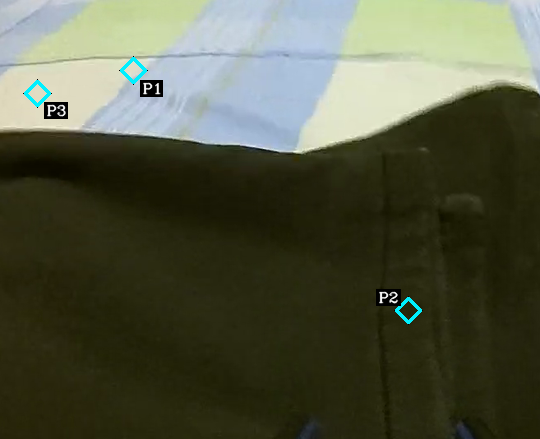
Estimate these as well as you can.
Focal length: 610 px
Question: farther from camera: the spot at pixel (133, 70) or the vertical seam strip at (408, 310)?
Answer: the spot at pixel (133, 70)

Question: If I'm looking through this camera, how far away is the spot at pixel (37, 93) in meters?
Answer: 0.481 meters

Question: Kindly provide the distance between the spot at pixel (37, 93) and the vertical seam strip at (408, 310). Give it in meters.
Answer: 0.401 meters

